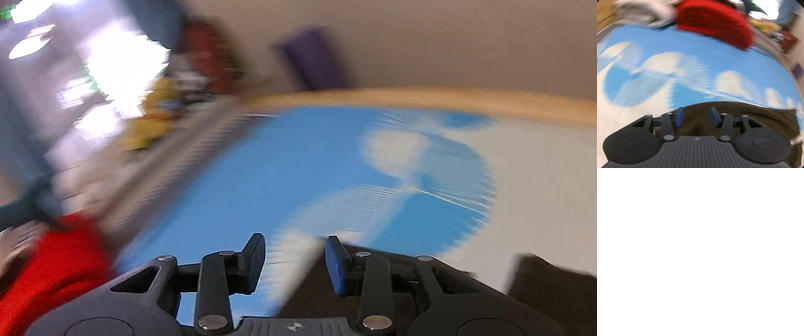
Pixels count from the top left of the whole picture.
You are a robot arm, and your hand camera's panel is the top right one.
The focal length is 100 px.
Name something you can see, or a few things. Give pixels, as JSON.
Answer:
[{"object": "pants", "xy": [756, 114]}]

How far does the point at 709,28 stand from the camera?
1.787 feet

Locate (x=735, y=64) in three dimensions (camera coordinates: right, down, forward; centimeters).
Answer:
(20.4, -12.0, 49.6)

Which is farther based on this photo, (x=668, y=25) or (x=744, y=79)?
(x=668, y=25)

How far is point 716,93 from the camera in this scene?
0.345 m

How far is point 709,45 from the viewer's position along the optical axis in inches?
21.01

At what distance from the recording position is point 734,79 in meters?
0.418

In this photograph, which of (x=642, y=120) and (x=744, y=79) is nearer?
(x=642, y=120)

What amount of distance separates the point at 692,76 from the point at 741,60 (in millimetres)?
361

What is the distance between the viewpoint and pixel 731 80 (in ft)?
1.347

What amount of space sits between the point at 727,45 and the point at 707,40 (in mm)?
153

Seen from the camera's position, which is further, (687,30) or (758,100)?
(687,30)

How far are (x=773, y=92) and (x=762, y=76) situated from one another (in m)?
0.127

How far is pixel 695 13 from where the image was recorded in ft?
1.493

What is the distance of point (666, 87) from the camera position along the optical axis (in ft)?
0.994

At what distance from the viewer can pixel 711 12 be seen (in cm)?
43.4

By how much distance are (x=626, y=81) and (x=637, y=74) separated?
0.050 m

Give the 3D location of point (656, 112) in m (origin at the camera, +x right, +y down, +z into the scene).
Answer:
(-0.118, 0.075, 0.249)
